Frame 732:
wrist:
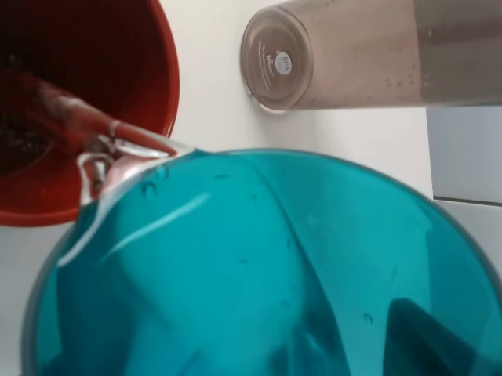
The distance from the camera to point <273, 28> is 25.8 centimetres.
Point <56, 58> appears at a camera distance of 19.9 centimetres.
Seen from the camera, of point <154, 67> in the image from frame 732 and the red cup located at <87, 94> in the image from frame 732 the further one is the red cup located at <87, 94> in the image from frame 732.
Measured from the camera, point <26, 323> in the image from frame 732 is 21.8 centimetres away.
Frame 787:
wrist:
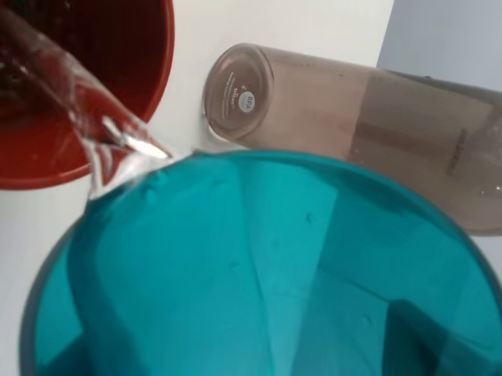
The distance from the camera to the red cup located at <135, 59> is 16.9 centimetres.
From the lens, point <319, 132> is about 24.3 centimetres away.
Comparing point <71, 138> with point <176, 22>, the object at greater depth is point <176, 22>.
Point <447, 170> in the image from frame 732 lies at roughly 59.4 centimetres from the camera.
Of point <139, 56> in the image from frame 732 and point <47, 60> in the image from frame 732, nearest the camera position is point <139, 56> in the image from frame 732.
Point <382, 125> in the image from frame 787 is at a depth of 22.1 centimetres.
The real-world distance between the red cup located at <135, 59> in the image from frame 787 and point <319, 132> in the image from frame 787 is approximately 10.7 centimetres.
